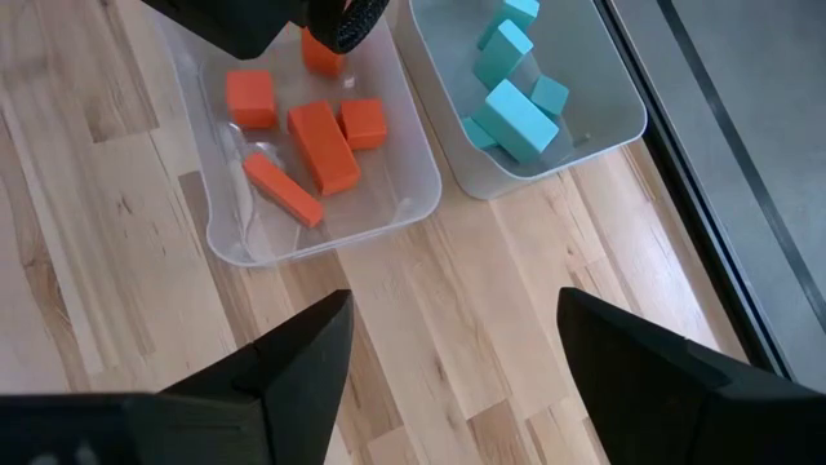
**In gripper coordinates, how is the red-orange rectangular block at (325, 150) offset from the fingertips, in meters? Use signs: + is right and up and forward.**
[-0.08, 0.01, 0.20]

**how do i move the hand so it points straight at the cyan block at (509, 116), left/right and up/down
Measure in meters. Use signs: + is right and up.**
[0.06, 0.03]

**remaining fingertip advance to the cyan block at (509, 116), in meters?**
0.24

